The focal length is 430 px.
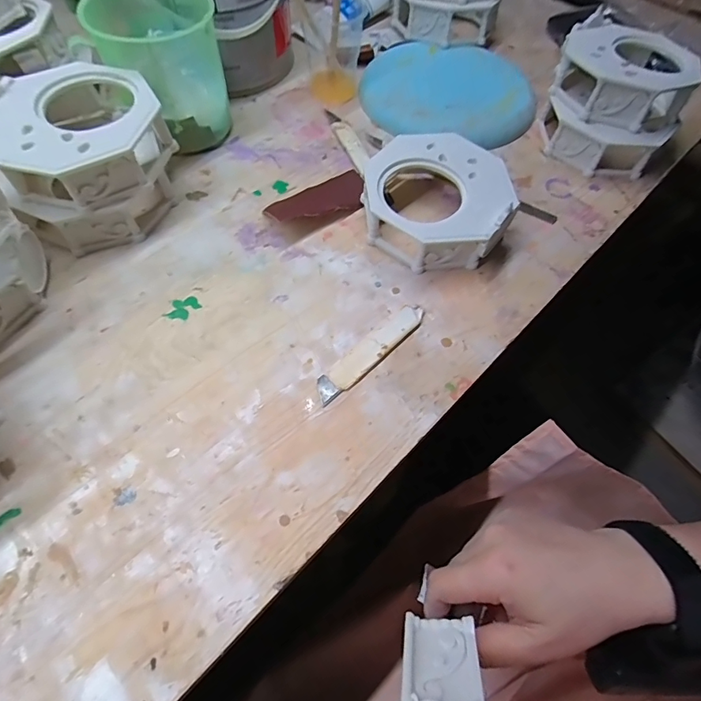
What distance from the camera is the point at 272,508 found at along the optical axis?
0.817 feet

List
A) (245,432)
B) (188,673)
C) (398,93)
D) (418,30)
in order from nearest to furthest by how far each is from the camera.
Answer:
(188,673) < (245,432) < (398,93) < (418,30)

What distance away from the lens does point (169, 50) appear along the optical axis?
0.365 meters

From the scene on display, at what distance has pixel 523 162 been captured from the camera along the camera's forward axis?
420 mm

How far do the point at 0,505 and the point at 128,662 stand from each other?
4.63 inches

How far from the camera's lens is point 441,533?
0.439 m

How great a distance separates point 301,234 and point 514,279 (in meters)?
0.178

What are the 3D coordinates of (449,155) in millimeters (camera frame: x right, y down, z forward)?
(83, -161, 357)

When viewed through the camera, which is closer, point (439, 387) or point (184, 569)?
point (184, 569)

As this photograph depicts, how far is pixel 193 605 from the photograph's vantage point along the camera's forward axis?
0.224 metres

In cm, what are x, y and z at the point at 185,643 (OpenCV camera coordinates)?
(-8.3, 14.9, 21.6)

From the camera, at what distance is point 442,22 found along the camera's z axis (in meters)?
0.483

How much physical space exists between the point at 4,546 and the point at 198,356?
0.483 feet

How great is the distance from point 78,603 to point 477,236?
33.5 cm

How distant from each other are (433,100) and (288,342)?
0.305m

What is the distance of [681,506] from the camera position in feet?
3.499

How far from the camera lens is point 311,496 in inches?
9.97

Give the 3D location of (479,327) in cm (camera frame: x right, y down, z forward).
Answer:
(9.7, -1.7, 31.8)

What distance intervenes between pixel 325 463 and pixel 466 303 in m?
0.163

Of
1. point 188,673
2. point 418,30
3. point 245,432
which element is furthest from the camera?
point 418,30

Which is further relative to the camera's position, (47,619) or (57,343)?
(57,343)

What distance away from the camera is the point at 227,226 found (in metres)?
0.363

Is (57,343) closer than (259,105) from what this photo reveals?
Yes
